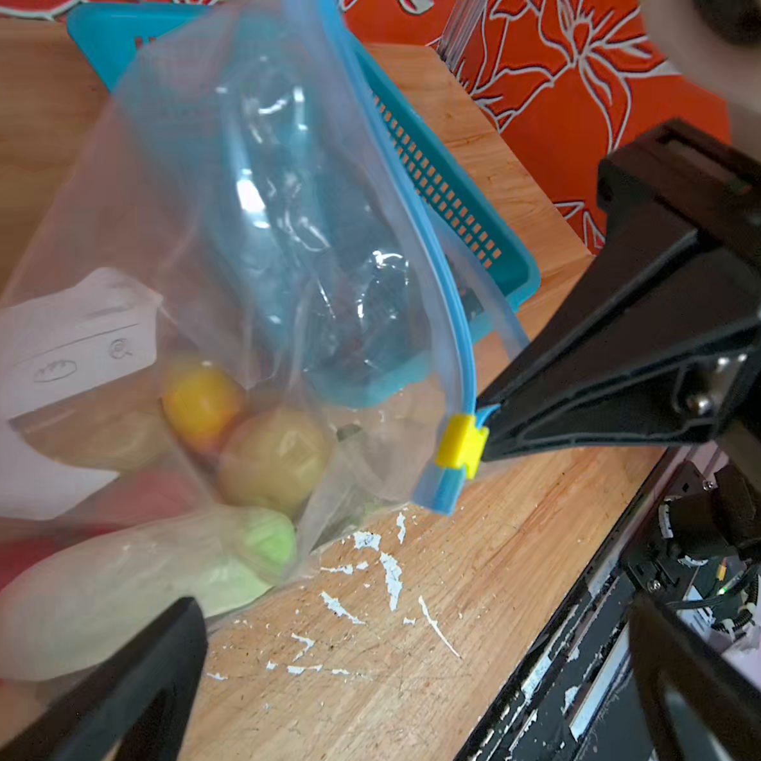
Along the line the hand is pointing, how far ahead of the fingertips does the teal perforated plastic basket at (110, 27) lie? 0.340m along the approach axis.
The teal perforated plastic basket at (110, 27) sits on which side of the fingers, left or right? left
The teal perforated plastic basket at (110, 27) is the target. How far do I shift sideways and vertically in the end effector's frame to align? Shift 0.224m left and 0.158m up.
